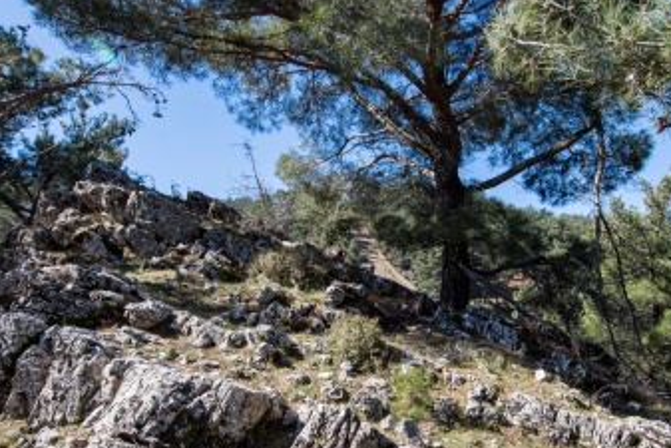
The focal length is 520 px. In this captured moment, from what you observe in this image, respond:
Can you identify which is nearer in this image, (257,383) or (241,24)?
(257,383)

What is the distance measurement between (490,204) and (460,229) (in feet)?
3.17

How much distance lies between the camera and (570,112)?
7.88 m

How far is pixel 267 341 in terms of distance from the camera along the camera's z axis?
572cm

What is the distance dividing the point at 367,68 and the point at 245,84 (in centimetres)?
359

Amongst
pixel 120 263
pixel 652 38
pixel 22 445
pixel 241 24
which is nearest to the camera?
pixel 652 38

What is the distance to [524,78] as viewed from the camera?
4741mm

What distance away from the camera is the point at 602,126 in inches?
290

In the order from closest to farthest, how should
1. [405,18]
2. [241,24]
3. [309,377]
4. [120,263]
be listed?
1. [309,377]
2. [405,18]
3. [120,263]
4. [241,24]

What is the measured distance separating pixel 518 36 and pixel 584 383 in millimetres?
4473

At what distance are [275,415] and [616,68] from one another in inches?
148

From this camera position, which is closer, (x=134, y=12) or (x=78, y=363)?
(x=78, y=363)

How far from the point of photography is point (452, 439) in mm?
4489

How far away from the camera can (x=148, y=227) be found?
859 cm

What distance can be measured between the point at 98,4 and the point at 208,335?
5.29 metres

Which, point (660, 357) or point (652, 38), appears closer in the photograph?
point (652, 38)

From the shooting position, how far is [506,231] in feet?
30.9

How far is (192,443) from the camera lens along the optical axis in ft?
13.0

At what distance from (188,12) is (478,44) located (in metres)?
4.43

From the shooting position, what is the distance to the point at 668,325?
33.1 ft

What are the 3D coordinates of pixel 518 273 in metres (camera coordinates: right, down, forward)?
(3.79, 1.06, 10.32)

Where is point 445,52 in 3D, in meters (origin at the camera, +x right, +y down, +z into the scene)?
(1.43, -2.13, 6.79)

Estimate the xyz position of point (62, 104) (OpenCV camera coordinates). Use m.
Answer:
(-5.91, -2.52, 12.36)
